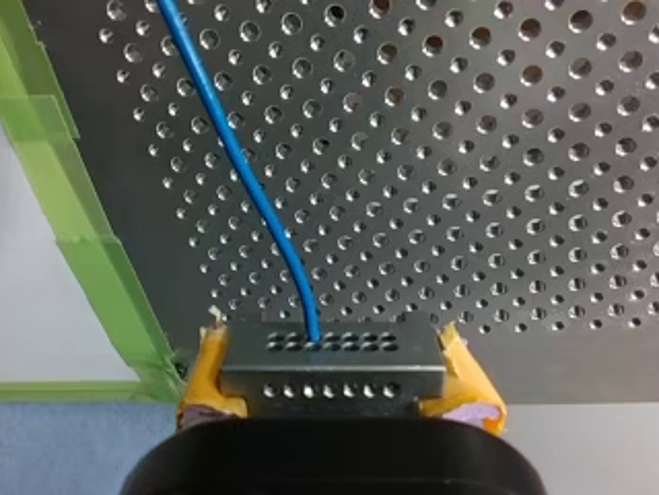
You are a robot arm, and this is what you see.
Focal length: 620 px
The spot at (x=289, y=141) — depth? Answer in centimetres.
31.5 cm.

The connector at (x=332, y=382) is how far from the camera? Answer in centimetres.
11.2 cm.

Need the closer of the spot at (x=244, y=374) and the spot at (x=299, y=153) to the camera.
The spot at (x=244, y=374).

Please determine how far apart the connector at (x=332, y=382) and the bench at (x=550, y=155) are. Answer in centimetres.
22.3 cm.

Depth reading at the bench at (x=550, y=155)? Answer in centimetres.
29.7 cm.

Depth reading at the spot at (x=363, y=267)? Answer in centimetres.
35.6 cm.

What's the camera's distance to the spot at (x=546, y=135)? Answer in centimetres.
29.2 cm.

